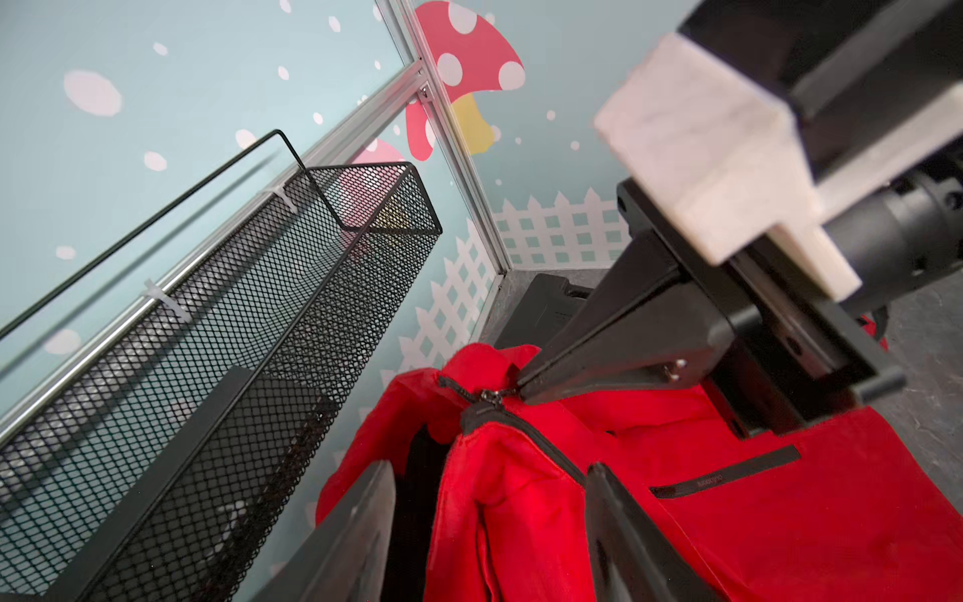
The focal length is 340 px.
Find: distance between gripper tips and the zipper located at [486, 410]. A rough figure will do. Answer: Around 2 inches
